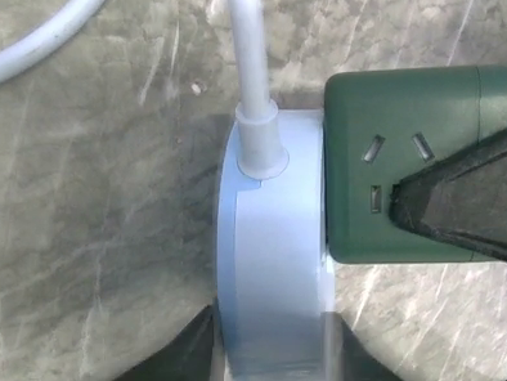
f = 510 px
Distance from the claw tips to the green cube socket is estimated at 6.5 cm.
